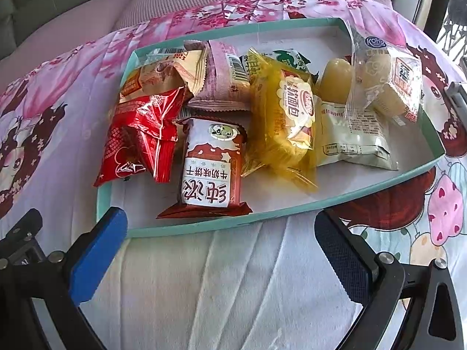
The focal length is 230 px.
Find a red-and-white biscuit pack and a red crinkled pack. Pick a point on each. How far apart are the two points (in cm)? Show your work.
Red-and-white biscuit pack: at (209, 167), depth: about 15.1 cm
Red crinkled pack: at (142, 136), depth: about 13.3 cm
Offset in the image plane: about 4.5 cm
Depth offset = 15.1 - 13.3 = 1.8 cm
Total distance = sqrt(offset in the image plane^2 + depth offset^2) = sqrt(4.5^2 + 1.8^2) = 4.8 cm
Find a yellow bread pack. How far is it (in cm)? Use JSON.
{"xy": [284, 118], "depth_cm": 14.6}
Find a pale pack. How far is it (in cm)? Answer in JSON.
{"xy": [350, 134], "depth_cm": 16.0}
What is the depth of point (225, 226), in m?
0.15
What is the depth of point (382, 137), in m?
0.16
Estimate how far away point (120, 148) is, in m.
0.15
